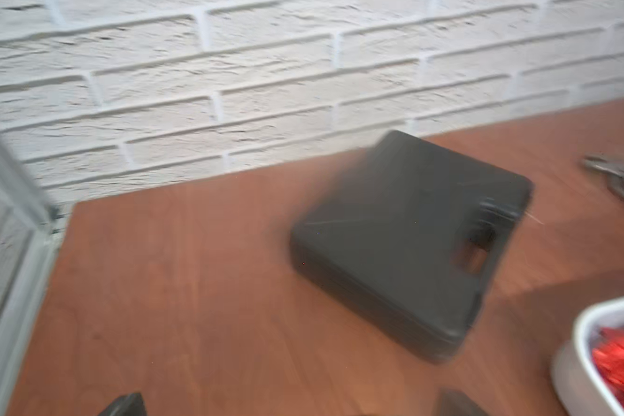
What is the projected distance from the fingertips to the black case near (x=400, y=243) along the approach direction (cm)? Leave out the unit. 21.2
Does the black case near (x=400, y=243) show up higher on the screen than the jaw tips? yes
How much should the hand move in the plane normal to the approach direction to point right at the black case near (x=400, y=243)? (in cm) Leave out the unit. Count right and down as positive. (10.9, 7.4)
